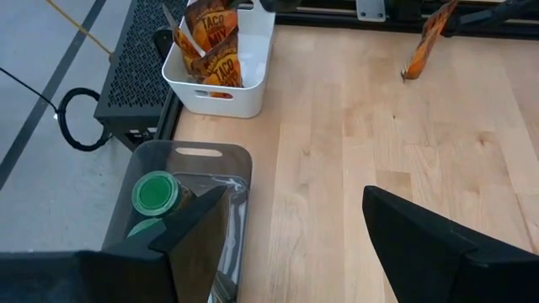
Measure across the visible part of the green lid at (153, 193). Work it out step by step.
True size ≈ 4.4 cm
Edge pixels: (133, 204), (177, 182)
Apparent size = √((177 - 133)² + (204 - 182)²) = 49 px
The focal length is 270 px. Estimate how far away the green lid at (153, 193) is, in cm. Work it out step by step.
Depth = focal length · true size / apparent size = 270 · 4.4 / 49 = 24.2 cm
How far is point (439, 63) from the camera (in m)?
0.470
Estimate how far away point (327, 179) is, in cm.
38.0
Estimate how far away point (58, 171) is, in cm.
127.9
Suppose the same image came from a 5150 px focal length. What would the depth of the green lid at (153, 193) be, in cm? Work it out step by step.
Depth = focal length · true size / apparent size = 5150 · 4.4 / 49 = 462.4 cm
